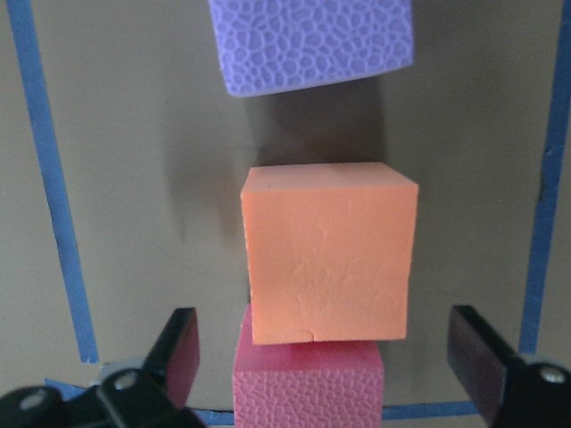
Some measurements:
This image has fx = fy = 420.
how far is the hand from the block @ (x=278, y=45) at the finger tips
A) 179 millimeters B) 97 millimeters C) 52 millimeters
B) 97 millimeters
